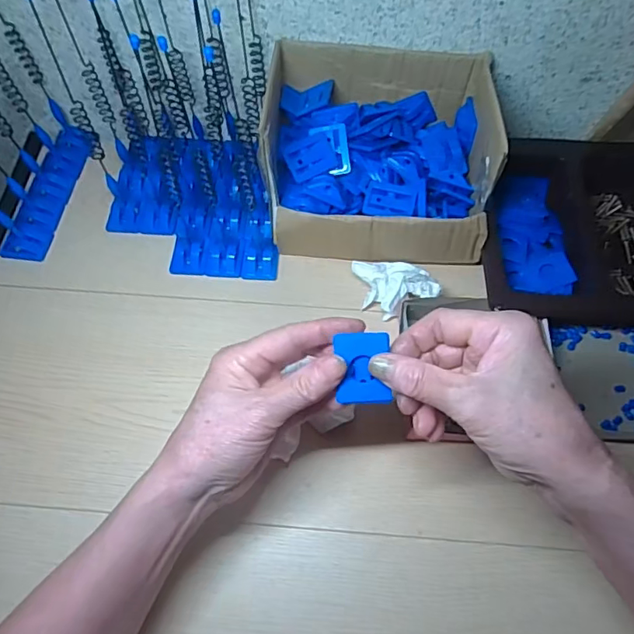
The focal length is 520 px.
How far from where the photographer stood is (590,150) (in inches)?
20.96

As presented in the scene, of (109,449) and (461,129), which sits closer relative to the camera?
(109,449)

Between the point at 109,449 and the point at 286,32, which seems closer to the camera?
the point at 109,449

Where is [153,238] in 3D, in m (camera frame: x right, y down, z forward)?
(-0.165, -0.079, 0.521)

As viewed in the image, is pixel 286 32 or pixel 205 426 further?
pixel 286 32

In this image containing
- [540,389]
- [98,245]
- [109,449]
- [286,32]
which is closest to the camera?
[540,389]

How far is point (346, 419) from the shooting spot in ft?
1.41

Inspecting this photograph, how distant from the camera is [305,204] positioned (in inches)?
18.77

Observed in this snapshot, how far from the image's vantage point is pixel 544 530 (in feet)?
1.31

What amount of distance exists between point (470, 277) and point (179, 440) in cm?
33.1

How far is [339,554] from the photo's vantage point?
39.1 cm

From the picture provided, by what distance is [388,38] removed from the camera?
0.46 metres

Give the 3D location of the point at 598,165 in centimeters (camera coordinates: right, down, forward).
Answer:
(29.1, -15.6, 53.5)

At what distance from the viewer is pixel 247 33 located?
1.500ft

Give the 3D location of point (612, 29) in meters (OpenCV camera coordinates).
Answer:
(0.250, -0.243, 0.437)

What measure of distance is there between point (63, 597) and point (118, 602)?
0.03 m

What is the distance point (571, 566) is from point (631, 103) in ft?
1.32

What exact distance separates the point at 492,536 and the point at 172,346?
1.016ft

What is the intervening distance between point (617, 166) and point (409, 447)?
14.45 inches

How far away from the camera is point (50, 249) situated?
51.5cm

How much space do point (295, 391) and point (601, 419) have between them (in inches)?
11.17

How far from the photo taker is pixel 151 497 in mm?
303

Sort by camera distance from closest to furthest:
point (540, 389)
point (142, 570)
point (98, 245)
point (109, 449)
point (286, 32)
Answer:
point (540, 389)
point (142, 570)
point (109, 449)
point (286, 32)
point (98, 245)
